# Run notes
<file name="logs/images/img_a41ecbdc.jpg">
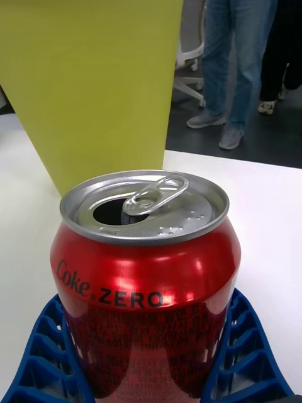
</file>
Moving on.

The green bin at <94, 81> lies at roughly 19.5 cm from the camera.
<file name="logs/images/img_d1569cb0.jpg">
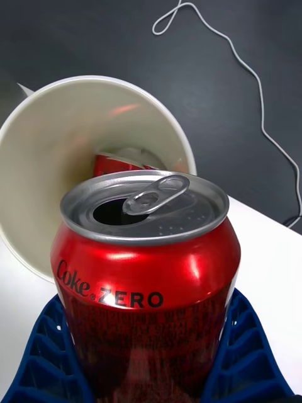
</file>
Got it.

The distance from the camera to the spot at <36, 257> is 26.0 cm.
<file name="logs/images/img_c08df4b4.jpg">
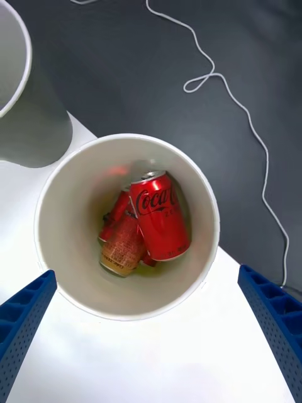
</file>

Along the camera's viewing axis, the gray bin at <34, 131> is 38.7 cm out.
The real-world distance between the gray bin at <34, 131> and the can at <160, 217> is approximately 24.2 cm.
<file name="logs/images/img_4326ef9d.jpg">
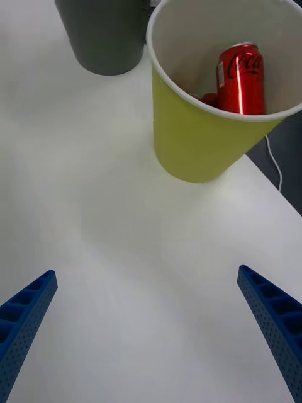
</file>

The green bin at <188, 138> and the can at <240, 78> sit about 11.5 cm from each other.
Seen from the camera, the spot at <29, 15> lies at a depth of 58.8 cm.
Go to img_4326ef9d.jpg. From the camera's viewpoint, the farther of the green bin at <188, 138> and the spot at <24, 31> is the spot at <24, 31>.
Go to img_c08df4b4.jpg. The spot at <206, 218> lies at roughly 29.7 cm from the camera.
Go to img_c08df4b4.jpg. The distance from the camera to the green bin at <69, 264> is 31.7 cm.
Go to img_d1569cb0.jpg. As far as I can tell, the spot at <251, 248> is 44.2 cm from the camera.
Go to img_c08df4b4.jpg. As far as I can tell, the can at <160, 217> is 33.2 cm from the camera.
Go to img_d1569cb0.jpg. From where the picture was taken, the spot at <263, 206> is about 110.5 cm away.
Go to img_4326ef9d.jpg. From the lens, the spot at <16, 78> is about 52.5 cm away.
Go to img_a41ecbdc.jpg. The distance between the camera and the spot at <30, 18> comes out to 16.0 cm.
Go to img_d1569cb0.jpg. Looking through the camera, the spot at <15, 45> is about 121.5 cm away.
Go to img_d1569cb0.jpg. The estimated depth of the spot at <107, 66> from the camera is 117.8 cm.
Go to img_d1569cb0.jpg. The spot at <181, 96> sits 114.2 cm from the camera.
